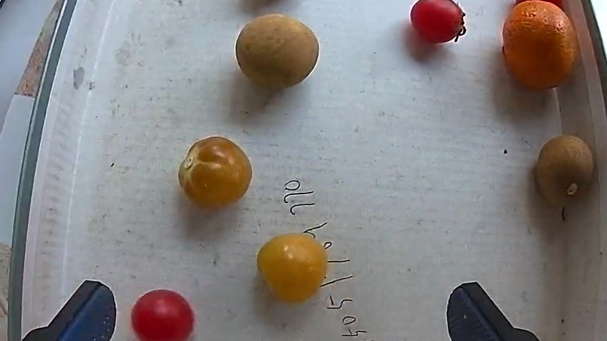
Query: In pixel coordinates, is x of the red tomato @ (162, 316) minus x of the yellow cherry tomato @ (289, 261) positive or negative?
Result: negative
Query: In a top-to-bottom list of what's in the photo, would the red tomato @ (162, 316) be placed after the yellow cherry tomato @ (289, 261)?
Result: yes
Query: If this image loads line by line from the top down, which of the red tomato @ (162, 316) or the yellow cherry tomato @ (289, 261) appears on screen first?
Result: the yellow cherry tomato
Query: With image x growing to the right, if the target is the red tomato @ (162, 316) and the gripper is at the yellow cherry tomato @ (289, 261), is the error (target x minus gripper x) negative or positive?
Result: negative
